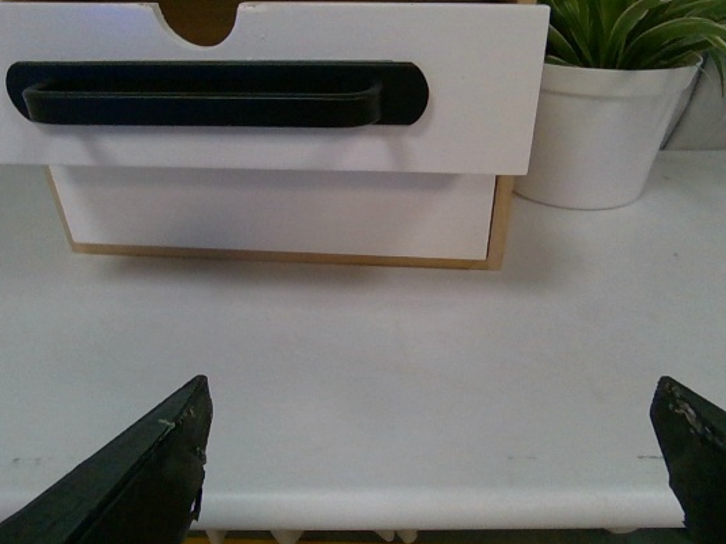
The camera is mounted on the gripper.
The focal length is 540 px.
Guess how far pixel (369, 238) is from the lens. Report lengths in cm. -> 42 cm
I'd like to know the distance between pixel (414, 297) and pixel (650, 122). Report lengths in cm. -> 27 cm
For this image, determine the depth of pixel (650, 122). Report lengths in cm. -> 46 cm
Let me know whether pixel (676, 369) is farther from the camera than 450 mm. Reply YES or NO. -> NO
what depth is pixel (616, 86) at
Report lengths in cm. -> 43 cm
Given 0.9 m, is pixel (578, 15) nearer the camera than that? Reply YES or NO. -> YES
